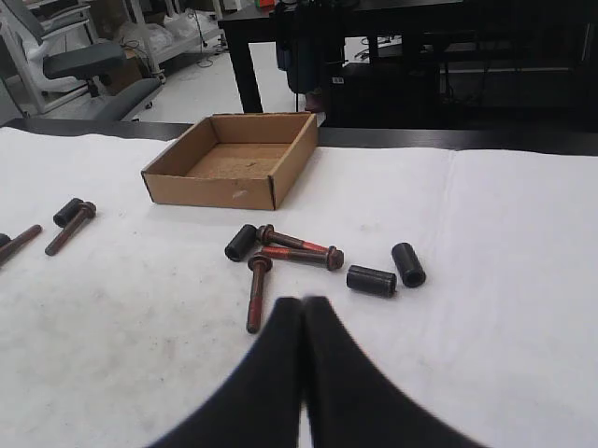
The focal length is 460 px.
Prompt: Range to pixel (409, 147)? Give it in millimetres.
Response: approximately 533 millimetres

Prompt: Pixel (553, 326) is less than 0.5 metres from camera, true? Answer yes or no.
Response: yes

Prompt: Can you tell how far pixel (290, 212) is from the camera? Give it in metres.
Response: approximately 0.45 metres

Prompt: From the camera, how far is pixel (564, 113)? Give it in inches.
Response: approximately 76 inches

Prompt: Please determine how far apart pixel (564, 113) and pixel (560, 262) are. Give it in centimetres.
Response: approximately 188 centimetres

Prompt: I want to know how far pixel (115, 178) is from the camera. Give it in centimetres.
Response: approximately 58 centimetres

